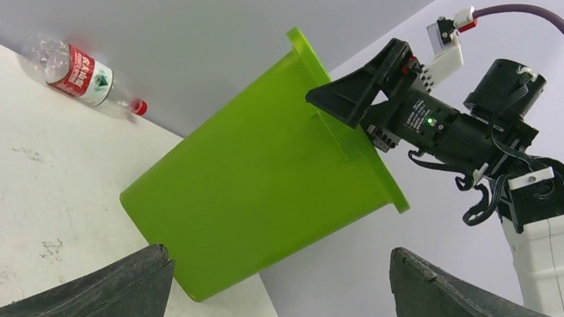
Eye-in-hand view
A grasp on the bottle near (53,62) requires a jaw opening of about 7 centimetres.
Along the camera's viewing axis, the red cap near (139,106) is 75 centimetres out.
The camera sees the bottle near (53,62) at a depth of 57 centimetres.
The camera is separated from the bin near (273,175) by 53 centimetres.
